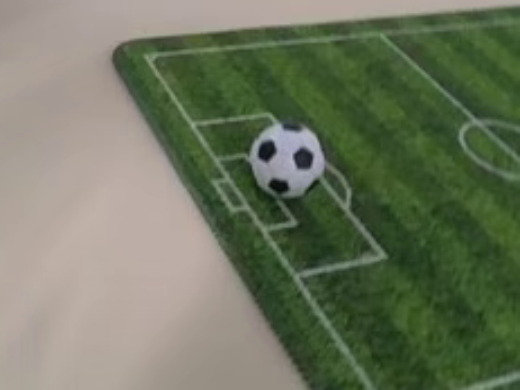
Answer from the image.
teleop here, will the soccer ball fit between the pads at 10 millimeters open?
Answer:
no
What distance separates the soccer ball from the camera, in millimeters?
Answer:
267 millimeters
